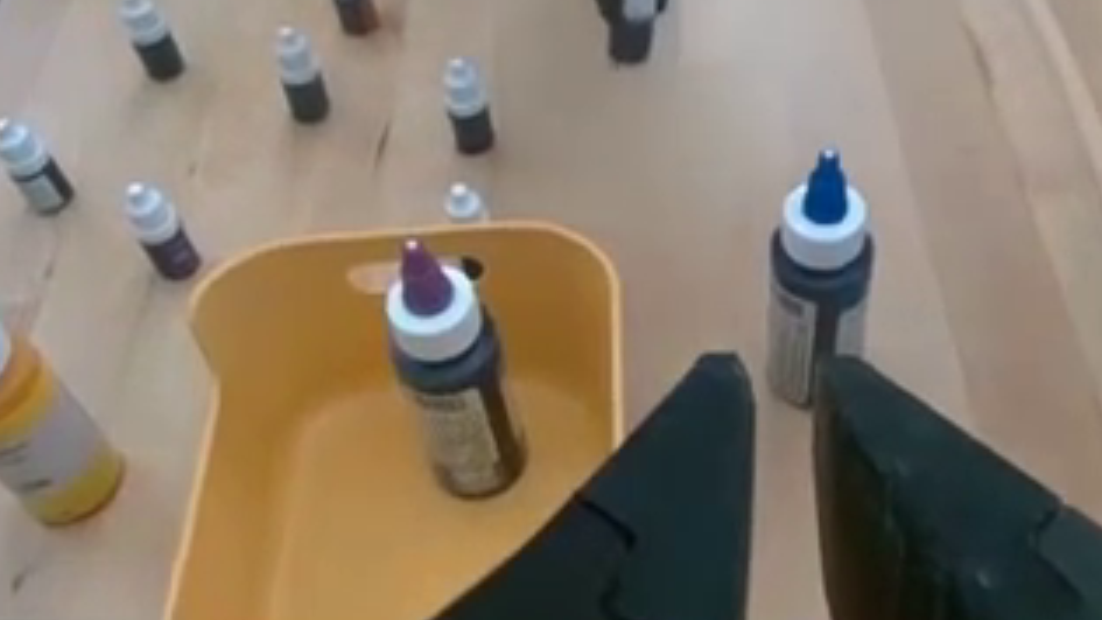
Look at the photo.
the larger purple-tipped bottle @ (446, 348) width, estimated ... 31 mm
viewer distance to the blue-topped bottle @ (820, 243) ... 366 mm
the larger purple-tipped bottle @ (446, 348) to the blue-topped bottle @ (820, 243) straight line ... 122 mm
